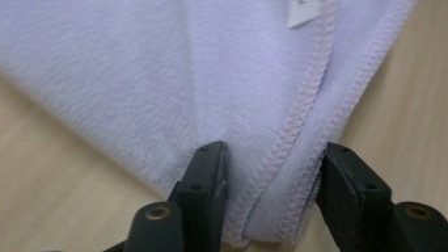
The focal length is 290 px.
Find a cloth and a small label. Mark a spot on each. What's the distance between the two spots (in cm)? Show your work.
Cloth: at (165, 82), depth ~ 10.6 cm
Small label: at (304, 7), depth ~ 12.3 cm
Difference across the image ~ 6.7 cm
Depth difference = 12.3 - 10.6 = 1.7 cm
Straight-line distance = sqrt(difference across the image**2 + depth difference**2) = sqrt(6.7**2 + 1.7**2) = 6.9 cm
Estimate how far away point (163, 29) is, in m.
0.118
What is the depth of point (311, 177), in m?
0.091
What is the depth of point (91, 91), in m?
0.100
